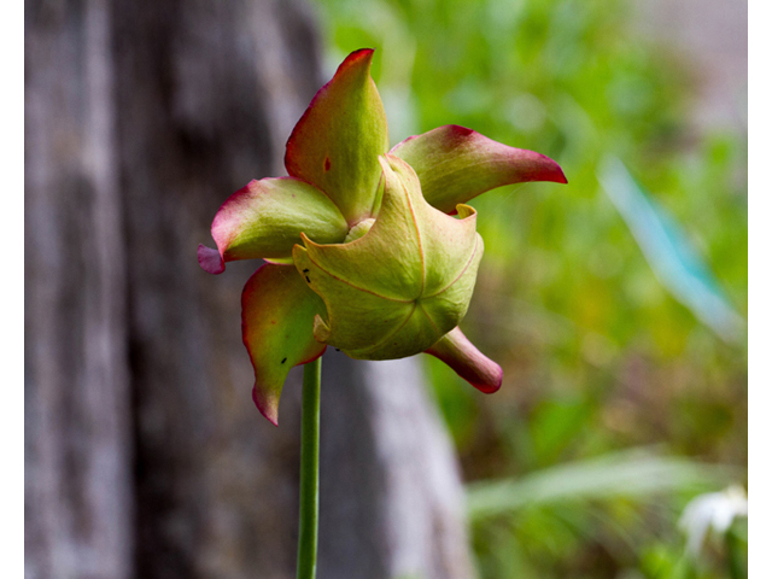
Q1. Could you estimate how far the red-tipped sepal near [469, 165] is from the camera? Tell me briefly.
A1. 158 mm from the camera.

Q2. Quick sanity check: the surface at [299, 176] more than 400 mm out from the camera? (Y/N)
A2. N

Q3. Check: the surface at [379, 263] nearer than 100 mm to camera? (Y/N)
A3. N

